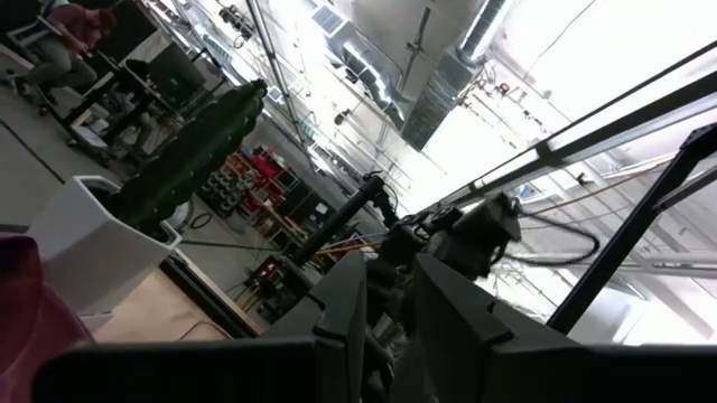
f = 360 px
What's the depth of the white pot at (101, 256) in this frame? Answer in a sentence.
The camera is separated from the white pot at (101, 256) by 38.9 centimeters.

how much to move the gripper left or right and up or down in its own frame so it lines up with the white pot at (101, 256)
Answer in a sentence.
Aligning the claw with the white pot at (101, 256) in the gripper's own frame takes 29.3 centimeters left and 13.1 centimeters down.

